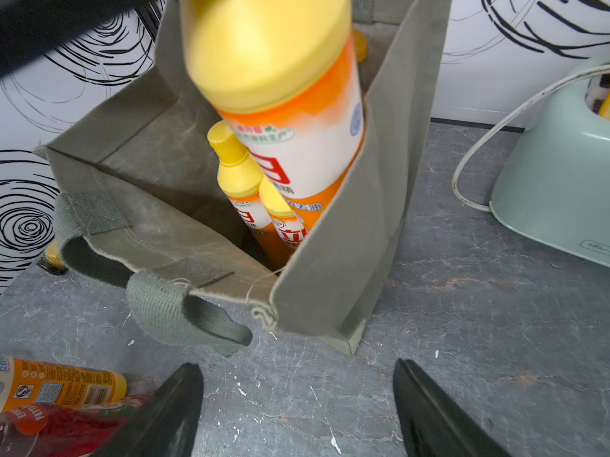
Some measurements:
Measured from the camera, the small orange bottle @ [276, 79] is 7.8 cm away.
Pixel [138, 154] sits 22.5 cm from the camera.
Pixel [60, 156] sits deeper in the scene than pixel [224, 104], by 10.0 cm.
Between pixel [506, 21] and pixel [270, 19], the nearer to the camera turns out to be pixel [270, 19].
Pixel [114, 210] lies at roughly 19.5 cm from the camera.
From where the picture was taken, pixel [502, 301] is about 32.3 cm away.
